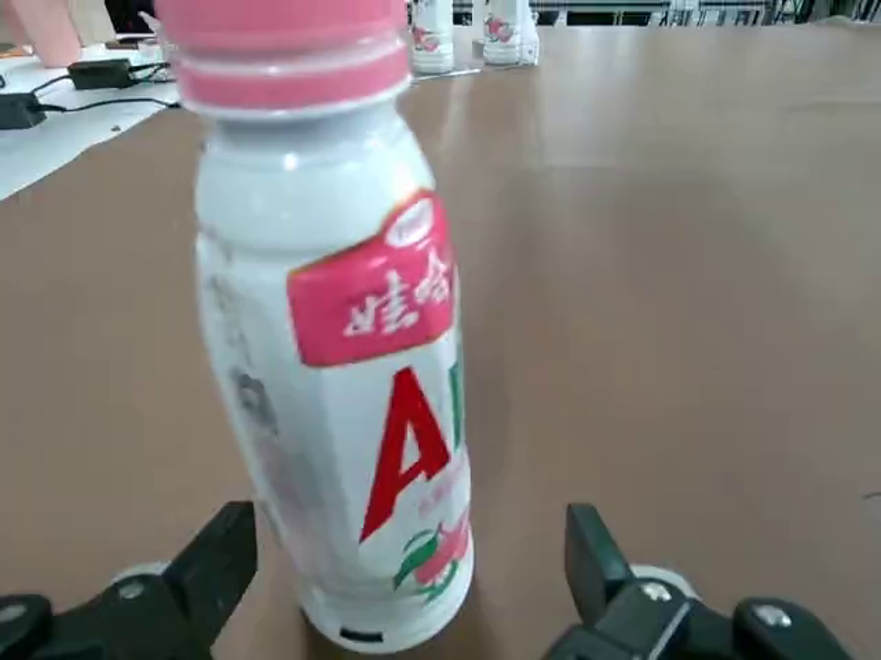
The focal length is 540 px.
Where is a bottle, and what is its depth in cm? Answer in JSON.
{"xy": [427, 35], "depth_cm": 78.1}
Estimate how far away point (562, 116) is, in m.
0.642
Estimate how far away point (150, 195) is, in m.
0.495
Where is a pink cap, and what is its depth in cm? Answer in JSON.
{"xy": [252, 54], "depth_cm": 7.6}
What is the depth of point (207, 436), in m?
0.267
